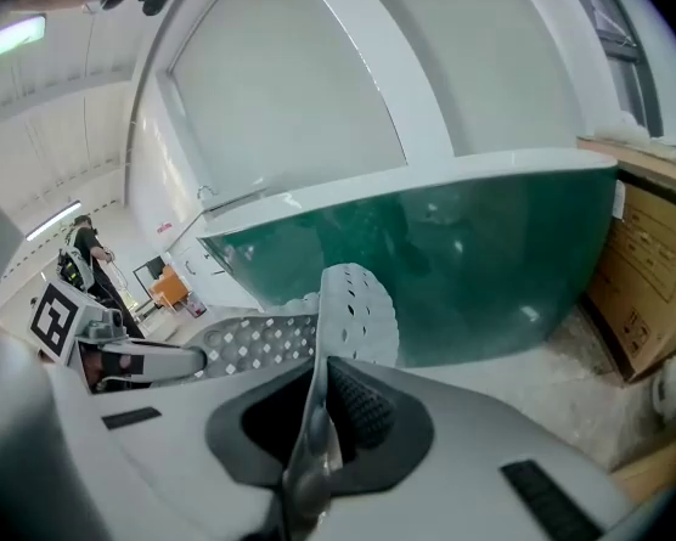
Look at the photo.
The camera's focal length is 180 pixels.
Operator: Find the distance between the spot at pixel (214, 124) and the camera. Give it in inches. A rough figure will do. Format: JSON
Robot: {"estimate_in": 42}
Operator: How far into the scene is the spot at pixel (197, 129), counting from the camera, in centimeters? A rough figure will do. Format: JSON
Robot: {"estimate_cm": 113}
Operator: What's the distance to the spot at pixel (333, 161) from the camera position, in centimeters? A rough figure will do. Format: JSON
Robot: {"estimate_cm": 98}
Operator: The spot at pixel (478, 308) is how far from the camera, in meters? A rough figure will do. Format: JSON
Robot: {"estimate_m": 0.33}
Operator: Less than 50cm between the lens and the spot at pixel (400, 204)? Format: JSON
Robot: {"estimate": true}
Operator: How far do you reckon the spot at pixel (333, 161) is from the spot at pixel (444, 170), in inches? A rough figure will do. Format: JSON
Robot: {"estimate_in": 24}
